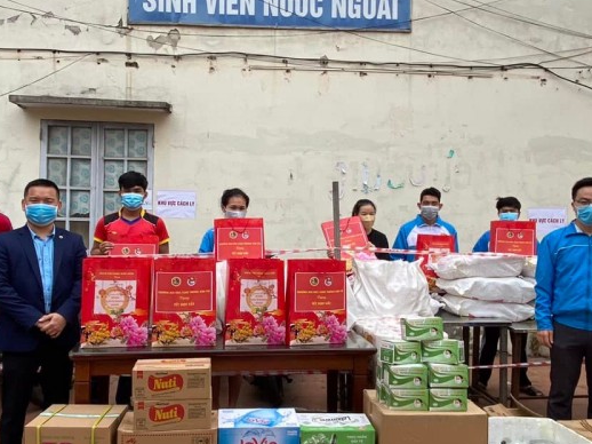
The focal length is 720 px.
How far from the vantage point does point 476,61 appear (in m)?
8.04

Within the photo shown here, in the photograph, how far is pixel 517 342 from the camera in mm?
5852

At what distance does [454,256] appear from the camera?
5406 millimetres

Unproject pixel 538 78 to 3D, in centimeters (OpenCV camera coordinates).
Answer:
(271, -160, 811)

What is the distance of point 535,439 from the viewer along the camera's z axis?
4093 mm

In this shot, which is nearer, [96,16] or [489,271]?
[489,271]

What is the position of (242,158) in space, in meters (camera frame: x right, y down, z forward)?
(-0.57, -0.68, 7.72)

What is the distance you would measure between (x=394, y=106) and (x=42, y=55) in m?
3.76

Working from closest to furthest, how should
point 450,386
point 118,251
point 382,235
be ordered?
1. point 450,386
2. point 118,251
3. point 382,235

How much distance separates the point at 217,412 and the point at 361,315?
166 cm

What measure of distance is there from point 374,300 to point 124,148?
3734 mm

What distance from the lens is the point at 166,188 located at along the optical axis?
7598 millimetres

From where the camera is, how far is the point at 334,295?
13.8 feet

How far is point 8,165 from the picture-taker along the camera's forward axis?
7351 millimetres

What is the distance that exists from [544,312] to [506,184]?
3.81 metres

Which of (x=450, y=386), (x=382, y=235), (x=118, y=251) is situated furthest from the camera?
(x=382, y=235)

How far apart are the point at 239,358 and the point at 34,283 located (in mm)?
1207

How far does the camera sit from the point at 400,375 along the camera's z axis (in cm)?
360

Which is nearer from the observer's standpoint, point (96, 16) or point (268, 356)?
point (268, 356)

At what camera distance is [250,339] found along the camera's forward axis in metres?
4.09

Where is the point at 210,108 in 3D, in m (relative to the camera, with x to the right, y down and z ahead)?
(-0.91, -1.21, 7.65)

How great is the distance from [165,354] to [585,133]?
6.05 meters
